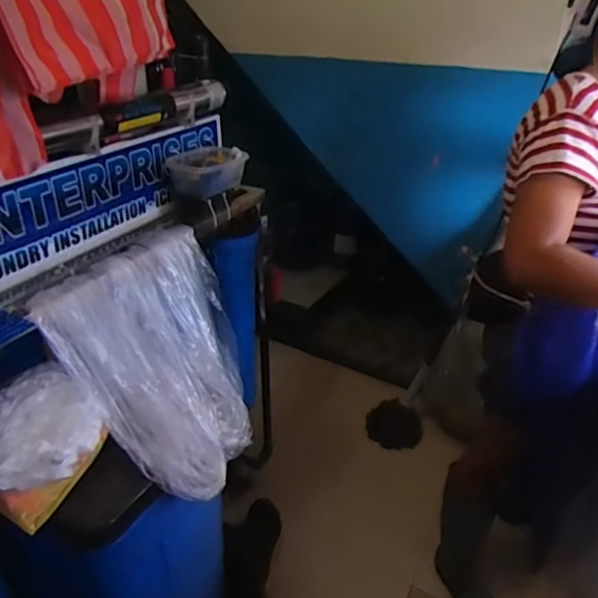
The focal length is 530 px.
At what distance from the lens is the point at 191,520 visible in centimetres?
88.5

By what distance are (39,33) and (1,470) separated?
573 millimetres

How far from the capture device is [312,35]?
1.799 meters

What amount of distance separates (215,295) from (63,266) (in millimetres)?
268

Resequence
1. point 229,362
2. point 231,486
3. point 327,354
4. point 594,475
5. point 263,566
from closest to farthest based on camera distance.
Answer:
point 229,362 < point 594,475 < point 263,566 < point 231,486 < point 327,354

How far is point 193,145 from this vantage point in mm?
1078

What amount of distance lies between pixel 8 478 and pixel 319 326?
1741mm

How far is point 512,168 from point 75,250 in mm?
786

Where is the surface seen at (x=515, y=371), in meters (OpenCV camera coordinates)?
(0.444, 0.148, 1.097)

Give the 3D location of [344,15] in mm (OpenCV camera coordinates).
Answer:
(152, -959, 1736)

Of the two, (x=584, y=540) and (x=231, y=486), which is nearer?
(x=584, y=540)

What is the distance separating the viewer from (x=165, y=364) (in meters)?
0.852

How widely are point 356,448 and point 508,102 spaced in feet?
4.104

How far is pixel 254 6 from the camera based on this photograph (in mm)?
1729

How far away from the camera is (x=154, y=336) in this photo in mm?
867

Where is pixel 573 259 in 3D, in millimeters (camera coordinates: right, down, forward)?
(414, -61, 800)

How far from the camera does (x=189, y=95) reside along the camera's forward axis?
3.280 ft

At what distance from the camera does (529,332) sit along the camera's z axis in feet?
3.397

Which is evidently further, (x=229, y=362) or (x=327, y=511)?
(x=327, y=511)

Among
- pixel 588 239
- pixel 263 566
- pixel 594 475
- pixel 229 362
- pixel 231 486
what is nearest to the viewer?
pixel 588 239

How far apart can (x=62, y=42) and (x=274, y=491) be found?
1410mm

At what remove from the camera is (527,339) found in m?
1.044
